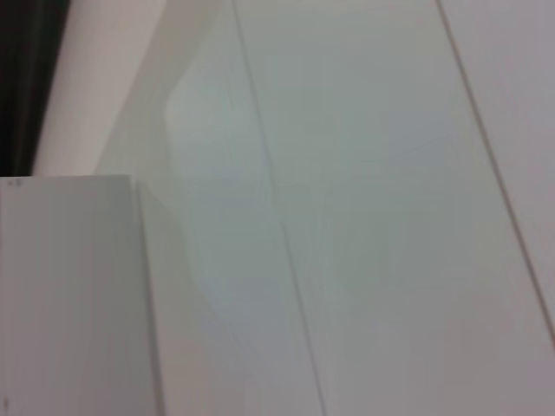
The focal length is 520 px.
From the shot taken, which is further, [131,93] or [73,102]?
[73,102]

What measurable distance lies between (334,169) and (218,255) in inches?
15.16

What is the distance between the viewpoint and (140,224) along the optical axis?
4.624ft

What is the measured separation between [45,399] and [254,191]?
0.808 meters

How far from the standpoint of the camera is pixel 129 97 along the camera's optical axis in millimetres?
1381

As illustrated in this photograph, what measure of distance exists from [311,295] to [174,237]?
1.730ft

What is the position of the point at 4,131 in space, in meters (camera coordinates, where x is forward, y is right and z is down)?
(3.375, -1.775, -0.499)

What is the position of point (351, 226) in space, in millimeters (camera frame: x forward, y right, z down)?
(624, 81, 20)

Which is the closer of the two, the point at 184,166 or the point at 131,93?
the point at 184,166

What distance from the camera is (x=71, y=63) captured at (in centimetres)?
194.8

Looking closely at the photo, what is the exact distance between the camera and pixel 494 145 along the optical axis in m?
0.454

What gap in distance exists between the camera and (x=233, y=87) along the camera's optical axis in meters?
0.866

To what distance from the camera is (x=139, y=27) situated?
4.190 ft

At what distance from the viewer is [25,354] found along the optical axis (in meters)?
1.260

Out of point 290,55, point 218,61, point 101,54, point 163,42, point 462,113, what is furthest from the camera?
point 101,54

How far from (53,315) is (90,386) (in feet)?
0.649

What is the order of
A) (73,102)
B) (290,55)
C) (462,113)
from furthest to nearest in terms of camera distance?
(73,102) → (290,55) → (462,113)

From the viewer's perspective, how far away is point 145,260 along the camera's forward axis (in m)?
1.370

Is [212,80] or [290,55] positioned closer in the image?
[290,55]

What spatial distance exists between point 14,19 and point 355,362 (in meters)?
2.438

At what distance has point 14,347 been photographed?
1257 millimetres

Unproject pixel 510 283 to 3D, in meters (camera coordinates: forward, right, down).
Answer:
(0.451, 0.193, 0.063)

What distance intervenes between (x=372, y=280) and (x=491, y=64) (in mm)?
262
